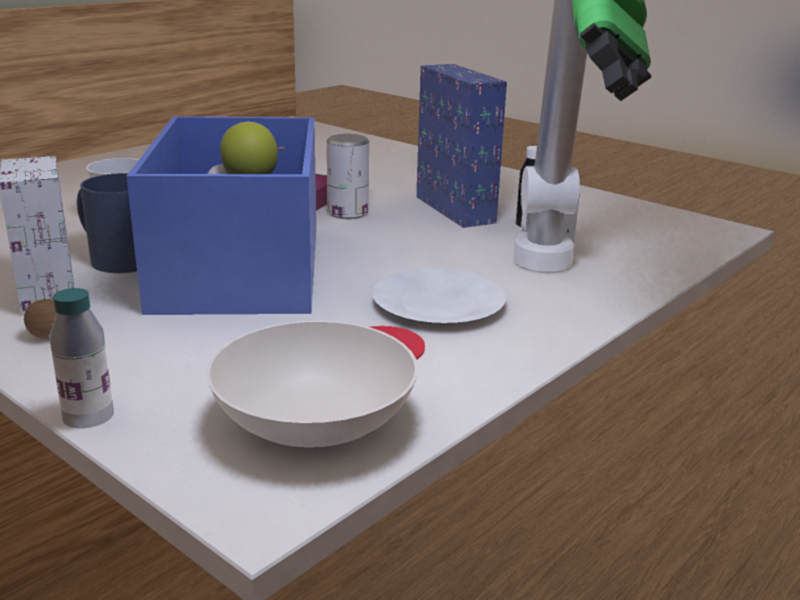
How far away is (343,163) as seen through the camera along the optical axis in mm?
1310

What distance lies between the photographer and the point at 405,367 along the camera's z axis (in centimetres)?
82.6

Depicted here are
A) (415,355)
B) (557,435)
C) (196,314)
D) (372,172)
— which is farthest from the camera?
(557,435)

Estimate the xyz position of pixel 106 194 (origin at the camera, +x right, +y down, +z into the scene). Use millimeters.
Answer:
(-371, -133, 1087)

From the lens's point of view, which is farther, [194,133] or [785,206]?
[785,206]

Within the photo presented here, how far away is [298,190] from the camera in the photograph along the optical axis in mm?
968

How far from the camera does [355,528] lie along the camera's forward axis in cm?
70.6

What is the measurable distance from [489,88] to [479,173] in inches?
4.99

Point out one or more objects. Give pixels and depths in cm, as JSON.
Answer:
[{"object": "box", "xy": [460, 143], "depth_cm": 129.1}, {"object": "can", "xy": [347, 176], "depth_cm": 131.8}]

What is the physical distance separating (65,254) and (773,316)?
2.848 m

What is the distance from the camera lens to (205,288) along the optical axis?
3.313 feet

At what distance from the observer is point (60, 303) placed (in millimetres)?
753

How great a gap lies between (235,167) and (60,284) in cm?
25.5

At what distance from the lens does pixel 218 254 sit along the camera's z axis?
993 mm

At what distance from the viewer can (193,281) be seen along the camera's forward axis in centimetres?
100.5

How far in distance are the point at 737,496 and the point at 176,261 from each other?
174.2 cm

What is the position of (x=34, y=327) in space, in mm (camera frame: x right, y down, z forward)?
(-397, 30, 933)

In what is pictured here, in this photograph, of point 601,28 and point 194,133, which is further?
point 194,133
